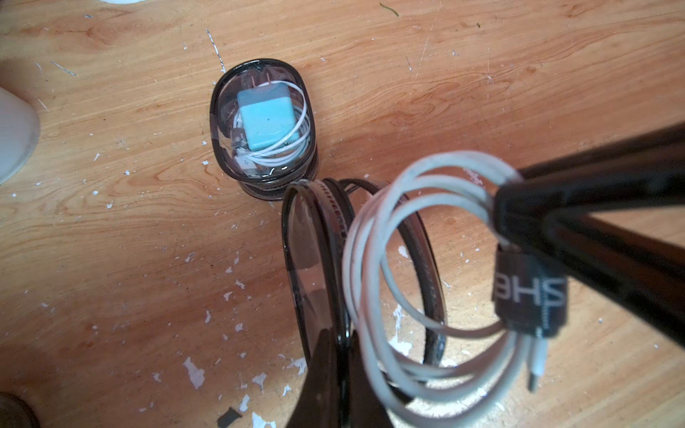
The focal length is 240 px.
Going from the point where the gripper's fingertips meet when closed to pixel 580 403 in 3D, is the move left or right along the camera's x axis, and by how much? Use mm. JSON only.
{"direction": "right", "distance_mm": 157}

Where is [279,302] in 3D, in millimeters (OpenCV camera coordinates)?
(-48, 65, 174)

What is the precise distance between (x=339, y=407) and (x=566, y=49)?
367 millimetres

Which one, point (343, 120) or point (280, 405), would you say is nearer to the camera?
point (280, 405)

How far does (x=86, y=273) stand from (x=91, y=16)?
253 mm

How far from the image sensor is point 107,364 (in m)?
0.160

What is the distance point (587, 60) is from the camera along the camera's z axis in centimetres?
25.1

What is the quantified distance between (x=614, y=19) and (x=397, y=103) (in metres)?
0.279

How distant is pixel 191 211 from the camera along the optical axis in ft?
0.632

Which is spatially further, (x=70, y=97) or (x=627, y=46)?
(x=627, y=46)

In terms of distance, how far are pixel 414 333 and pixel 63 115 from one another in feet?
1.135

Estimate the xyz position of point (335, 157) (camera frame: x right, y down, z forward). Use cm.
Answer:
(-1.0, -4.1, 21.0)

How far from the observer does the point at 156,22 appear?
249 millimetres

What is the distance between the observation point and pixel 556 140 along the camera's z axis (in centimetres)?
22.1

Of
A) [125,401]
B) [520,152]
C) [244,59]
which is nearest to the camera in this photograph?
[125,401]

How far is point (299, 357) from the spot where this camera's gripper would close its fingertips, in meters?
0.089

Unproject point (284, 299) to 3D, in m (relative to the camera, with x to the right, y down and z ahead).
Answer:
(-0.045, 0.063, 0.175)

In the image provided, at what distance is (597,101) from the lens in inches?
9.30

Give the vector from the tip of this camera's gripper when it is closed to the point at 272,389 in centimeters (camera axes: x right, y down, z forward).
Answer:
(-4.9, 6.3, 6.3)

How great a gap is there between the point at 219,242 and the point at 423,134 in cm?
19.3

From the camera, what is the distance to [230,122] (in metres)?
0.185

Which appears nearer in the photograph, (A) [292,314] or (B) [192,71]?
(A) [292,314]

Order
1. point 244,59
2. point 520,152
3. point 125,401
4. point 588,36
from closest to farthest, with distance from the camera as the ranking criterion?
point 125,401 < point 520,152 < point 244,59 < point 588,36

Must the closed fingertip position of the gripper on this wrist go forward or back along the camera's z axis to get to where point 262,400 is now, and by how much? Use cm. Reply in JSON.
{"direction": "forward", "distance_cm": 6.1}

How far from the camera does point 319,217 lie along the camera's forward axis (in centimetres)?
9.7

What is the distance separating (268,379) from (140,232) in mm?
142

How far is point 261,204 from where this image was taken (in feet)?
0.642
